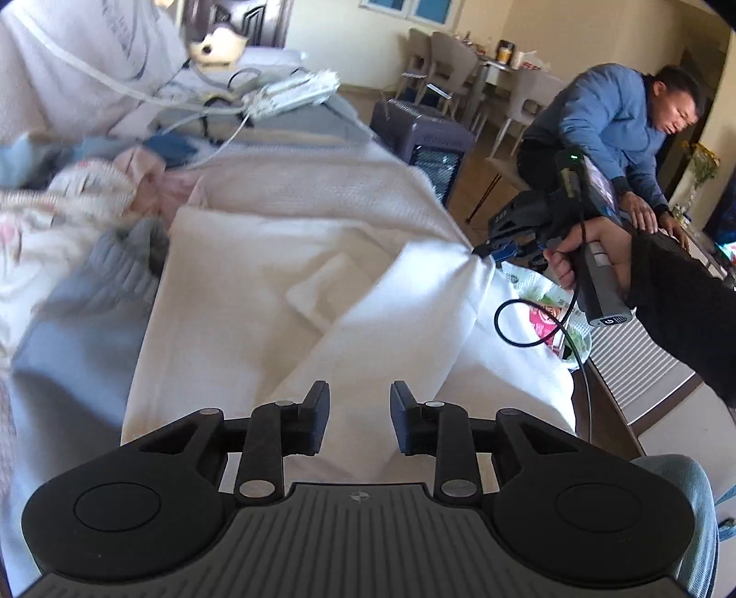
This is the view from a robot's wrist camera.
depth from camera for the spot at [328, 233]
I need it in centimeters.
The spot at [328, 233] sits about 36.7 cm away.
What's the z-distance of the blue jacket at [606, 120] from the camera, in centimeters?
That's 70.5 cm.
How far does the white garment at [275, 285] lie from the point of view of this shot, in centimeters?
The depth is 30.5 cm.
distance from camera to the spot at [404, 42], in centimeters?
263.8 cm.
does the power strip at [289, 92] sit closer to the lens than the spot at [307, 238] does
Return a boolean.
false
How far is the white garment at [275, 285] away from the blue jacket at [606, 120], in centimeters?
Roughly 105.5 cm in a straight line.
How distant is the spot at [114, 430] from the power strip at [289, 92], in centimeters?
The distance is about 55.4 cm.
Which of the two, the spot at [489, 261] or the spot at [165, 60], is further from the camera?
The spot at [165, 60] is more distant.
